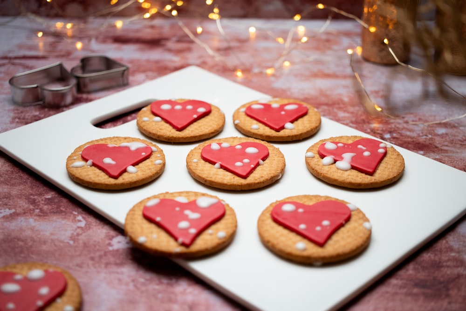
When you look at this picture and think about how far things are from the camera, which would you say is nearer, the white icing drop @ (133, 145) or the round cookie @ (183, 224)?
The round cookie is nearer.
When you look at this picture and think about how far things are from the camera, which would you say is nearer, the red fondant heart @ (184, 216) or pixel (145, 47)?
The red fondant heart @ (184, 216) is nearer.
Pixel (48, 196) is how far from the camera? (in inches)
It's roughly 19.9 inches from the lens.
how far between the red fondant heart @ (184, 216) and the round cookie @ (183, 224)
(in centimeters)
Close to 0.8 centimeters.
